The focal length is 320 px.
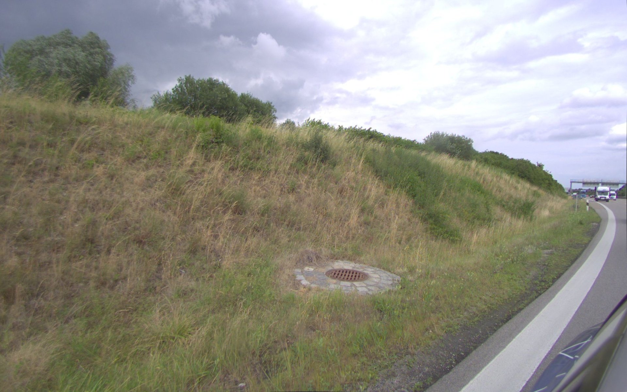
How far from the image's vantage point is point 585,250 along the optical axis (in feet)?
28.0

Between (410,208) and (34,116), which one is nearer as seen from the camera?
(34,116)

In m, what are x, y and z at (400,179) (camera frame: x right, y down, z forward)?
(4.04, -0.54, 14.41)

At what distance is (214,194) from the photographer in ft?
24.7

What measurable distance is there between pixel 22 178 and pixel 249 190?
13.5 feet

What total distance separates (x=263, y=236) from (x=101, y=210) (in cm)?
300

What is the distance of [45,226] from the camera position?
5.00 meters

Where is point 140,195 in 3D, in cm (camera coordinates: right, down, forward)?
(-337, 6, 649)

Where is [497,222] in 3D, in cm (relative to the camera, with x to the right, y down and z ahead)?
(870, 136, 1501)

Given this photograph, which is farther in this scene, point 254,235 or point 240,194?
point 240,194

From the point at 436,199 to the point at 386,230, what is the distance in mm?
4963

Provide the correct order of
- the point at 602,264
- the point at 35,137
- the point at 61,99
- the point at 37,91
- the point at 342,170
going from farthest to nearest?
the point at 342,170 > the point at 61,99 > the point at 37,91 > the point at 602,264 > the point at 35,137

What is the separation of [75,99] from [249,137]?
16.1 feet

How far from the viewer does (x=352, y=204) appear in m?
10.4

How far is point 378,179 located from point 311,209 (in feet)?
18.4

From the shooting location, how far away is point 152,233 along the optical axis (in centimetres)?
575

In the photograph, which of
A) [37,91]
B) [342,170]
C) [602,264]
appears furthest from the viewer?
[342,170]

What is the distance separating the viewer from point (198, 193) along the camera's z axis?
281 inches

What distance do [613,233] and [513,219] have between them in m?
5.48

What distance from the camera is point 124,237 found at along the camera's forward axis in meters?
5.50

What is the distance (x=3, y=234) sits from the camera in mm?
4567

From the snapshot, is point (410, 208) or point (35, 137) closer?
point (35, 137)

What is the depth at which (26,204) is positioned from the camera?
5.18 meters
